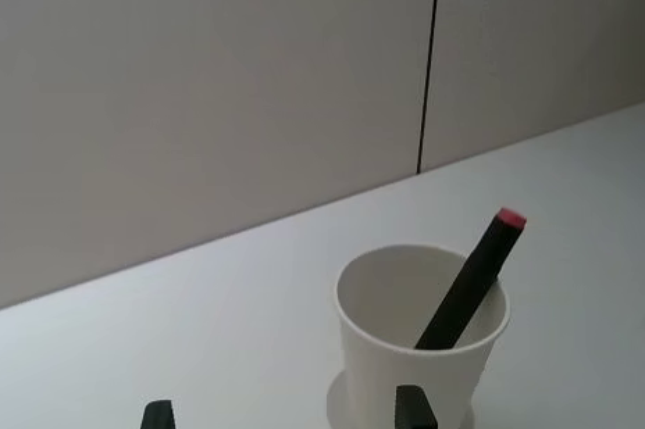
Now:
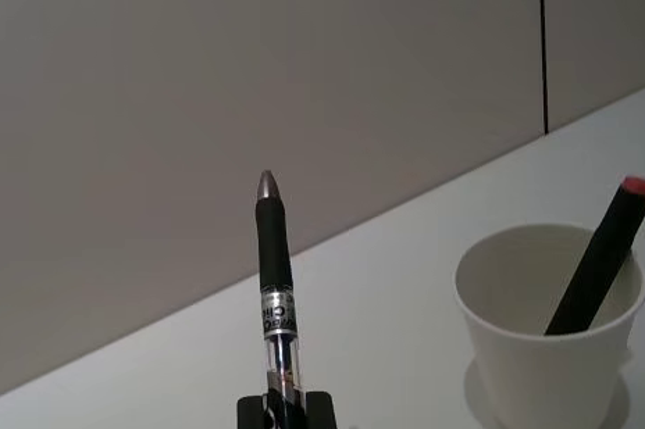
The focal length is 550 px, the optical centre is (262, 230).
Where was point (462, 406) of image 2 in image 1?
[321, 420]
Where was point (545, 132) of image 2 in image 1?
[418, 172]
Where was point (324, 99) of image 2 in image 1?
[220, 98]
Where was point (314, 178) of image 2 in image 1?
[199, 178]
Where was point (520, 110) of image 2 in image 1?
[401, 145]
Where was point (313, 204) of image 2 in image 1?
[194, 205]
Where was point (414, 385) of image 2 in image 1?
[277, 396]
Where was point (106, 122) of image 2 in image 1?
out of view
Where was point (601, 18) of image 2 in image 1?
[478, 75]
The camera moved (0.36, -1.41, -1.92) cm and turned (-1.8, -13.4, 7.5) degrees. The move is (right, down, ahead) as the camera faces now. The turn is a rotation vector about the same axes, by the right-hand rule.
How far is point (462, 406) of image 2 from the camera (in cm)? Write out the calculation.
Match in image 1: (321, 420)
Lens distortion: small
Corrected for the turn = (321, 420) rotated by (1.8, 13.4, -7.5) degrees = (480, 393)
Disparity in x = 480 − 462 = 18 px
Pixels from centre = 480 − 262 = 218 px
Depth = (focal length × move right − pixels from centre × move ahead) / disparity = (550 × 0.36 − 218 × (-1.92)) / 18 = (198 − (-418.56)) / 18 = 616.56 / 18 = 34.3 cm
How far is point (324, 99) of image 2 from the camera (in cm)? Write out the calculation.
Match in image 1: (220, 98)
Lens distortion: small
Corrected for the turn = (220, 98) rotated by (1.8, 13.4, -7.5) degrees = (331, 77)
Disparity in y = 77 − 99 = -22 px
Pixels from centre = 77 − 230 = -153 px
Depth = (focal length × move down − pixels from centre × move ahead) / disparity = (550 × (-1.41) − (-153) × (-1.92)) / (-22) = (-775.5 − 293.76) / (-22) = -1069.26 / (-22) = 48.6 cm
